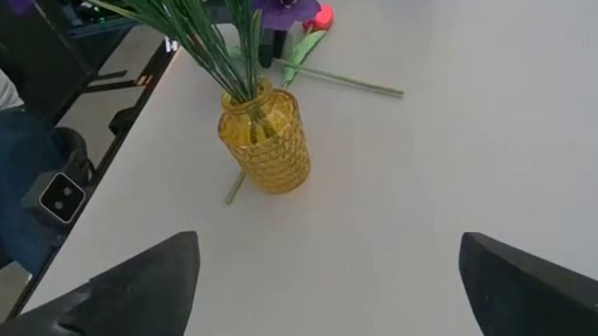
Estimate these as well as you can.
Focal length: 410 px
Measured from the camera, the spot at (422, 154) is 373mm away.
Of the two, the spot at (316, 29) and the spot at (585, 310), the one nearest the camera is the spot at (585, 310).
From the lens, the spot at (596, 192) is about 305mm away.
